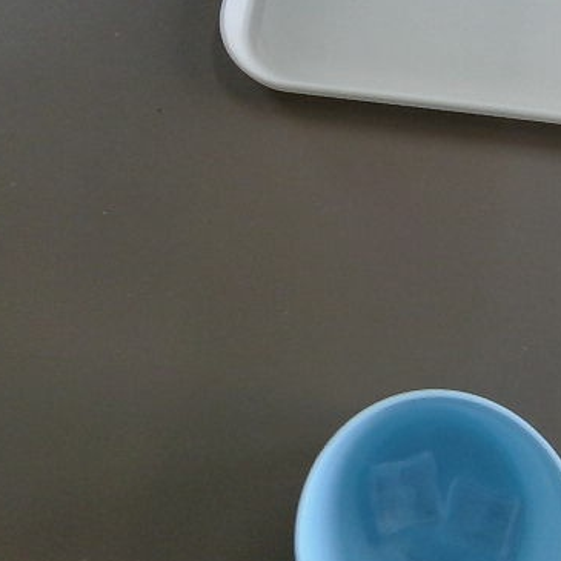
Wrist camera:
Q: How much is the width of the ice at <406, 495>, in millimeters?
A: The ice at <406, 495>: about 25mm.
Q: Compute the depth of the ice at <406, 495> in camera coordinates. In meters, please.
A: Approximately 0.258m.
